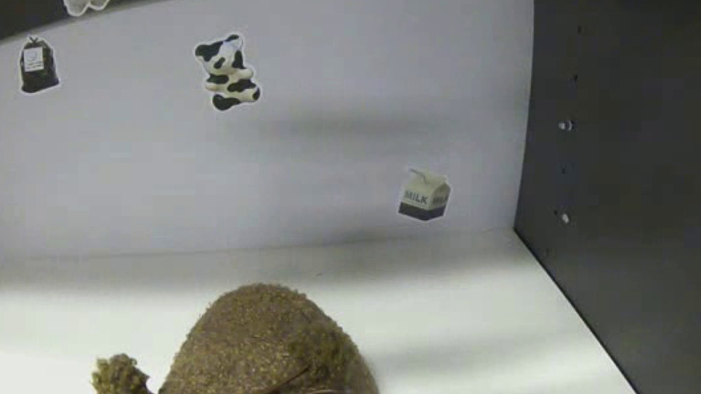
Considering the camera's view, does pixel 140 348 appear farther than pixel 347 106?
No

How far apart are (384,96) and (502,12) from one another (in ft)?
0.35

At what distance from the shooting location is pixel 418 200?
1.056 ft

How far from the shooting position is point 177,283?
29.2 centimetres

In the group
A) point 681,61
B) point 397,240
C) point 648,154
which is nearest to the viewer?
point 681,61

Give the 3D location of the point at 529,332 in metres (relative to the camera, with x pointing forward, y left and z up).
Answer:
(0.227, -0.107, -0.092)

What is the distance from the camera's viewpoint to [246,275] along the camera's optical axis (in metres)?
0.30

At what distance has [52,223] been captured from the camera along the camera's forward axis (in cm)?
30.0

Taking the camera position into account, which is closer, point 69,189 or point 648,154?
point 648,154

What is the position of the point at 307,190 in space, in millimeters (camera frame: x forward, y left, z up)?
(309, 32, 6)

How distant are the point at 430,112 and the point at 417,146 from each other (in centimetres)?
3.0

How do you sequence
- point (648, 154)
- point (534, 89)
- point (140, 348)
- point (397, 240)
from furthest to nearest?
point (397, 240)
point (534, 89)
point (140, 348)
point (648, 154)

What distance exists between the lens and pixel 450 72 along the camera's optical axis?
0.27 metres

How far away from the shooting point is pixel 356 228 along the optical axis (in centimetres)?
32.9

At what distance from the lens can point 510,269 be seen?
0.29 m

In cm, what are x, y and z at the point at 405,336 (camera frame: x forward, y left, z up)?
(23.5, -3.2, -9.3)

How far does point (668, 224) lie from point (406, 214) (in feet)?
0.66

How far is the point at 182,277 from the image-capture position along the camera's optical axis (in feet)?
0.98

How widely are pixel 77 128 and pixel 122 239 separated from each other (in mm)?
111

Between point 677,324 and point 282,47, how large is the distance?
28.3cm

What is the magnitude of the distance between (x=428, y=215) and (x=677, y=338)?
0.22 metres

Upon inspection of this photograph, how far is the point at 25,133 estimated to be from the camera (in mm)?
258

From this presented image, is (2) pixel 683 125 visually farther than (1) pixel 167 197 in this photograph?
No
